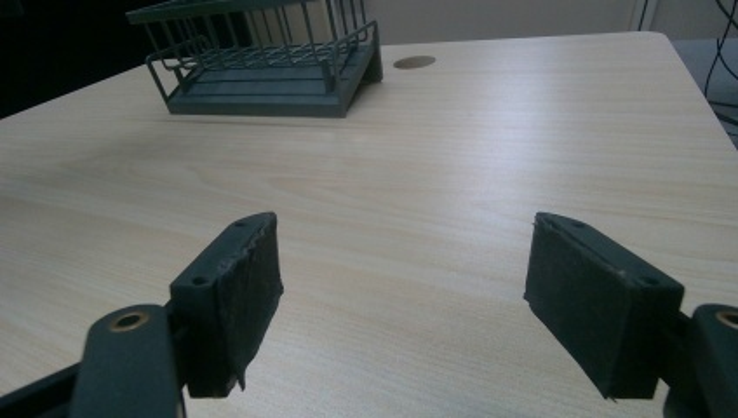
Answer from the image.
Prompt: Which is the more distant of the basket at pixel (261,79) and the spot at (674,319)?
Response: basket at pixel (261,79)

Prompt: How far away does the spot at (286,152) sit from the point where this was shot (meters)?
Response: 0.300

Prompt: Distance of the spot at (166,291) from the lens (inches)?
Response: 7.5

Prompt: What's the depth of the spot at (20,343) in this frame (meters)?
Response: 0.179

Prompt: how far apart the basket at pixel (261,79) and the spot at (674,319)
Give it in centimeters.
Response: 39.9

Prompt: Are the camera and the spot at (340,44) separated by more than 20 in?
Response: Nope

